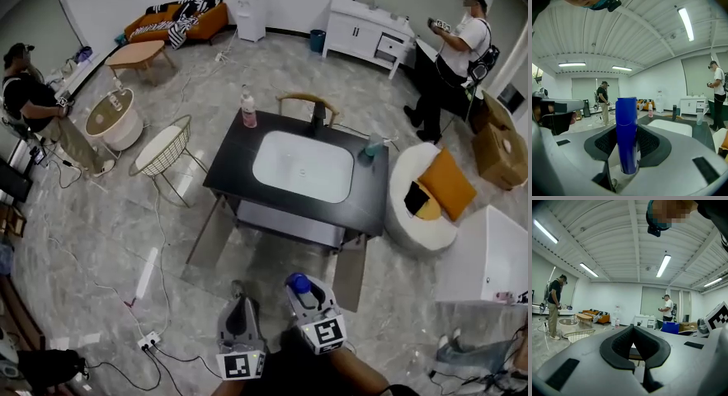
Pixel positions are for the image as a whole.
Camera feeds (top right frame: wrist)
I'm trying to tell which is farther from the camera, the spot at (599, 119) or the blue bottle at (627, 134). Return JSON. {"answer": "spot at (599, 119)"}
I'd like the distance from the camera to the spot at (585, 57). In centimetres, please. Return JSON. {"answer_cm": 151.0}
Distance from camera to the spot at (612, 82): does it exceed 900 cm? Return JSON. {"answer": false}
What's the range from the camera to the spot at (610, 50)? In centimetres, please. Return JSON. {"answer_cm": 170.6}
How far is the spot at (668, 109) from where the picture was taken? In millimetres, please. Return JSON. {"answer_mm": 2676}
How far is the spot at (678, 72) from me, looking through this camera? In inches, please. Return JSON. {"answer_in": 80.1}
